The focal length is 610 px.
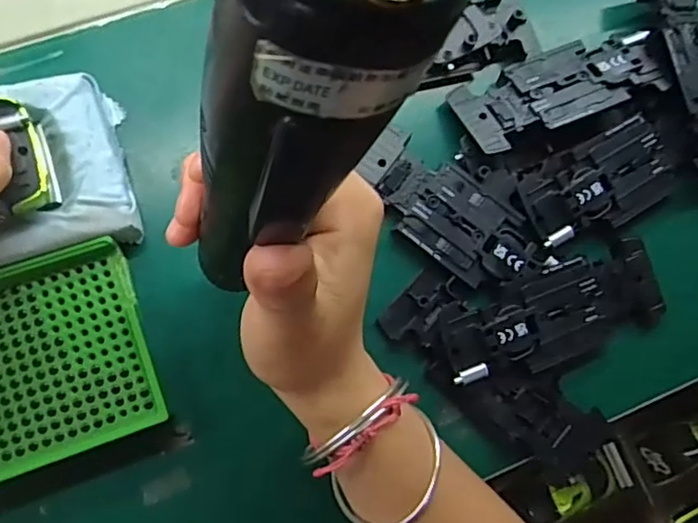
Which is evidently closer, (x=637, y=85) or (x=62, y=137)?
(x=62, y=137)

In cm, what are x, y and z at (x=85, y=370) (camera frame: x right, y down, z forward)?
(-12.5, 5.2, 27.9)

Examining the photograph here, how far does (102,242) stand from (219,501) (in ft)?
0.46

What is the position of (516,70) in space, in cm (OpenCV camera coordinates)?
(9.4, -10.7, 34.7)

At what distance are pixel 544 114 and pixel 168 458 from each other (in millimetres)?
264

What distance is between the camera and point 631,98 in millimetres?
356

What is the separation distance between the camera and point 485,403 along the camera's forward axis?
321mm

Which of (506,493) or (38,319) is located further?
(506,493)

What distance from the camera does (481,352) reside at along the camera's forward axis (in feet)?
1.02

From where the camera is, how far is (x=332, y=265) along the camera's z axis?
0.20 m

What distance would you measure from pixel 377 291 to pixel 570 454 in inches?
4.98

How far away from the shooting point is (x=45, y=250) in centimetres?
26.9

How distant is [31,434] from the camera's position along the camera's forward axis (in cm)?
27.0

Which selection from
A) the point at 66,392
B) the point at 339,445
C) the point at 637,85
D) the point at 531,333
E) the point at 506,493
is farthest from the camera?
the point at 506,493

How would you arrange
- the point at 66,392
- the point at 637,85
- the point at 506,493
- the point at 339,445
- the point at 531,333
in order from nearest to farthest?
1. the point at 339,445
2. the point at 66,392
3. the point at 531,333
4. the point at 637,85
5. the point at 506,493

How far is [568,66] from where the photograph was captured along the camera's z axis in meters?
0.35

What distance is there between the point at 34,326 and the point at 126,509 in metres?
0.10

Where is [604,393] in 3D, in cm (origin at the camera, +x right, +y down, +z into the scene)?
(13.4, 7.0, 33.0)

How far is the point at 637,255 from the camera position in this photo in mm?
342

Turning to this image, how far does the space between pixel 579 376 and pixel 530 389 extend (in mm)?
27

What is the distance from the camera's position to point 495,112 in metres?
0.33

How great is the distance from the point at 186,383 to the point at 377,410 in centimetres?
11.1

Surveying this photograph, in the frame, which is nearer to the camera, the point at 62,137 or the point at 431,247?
the point at 62,137
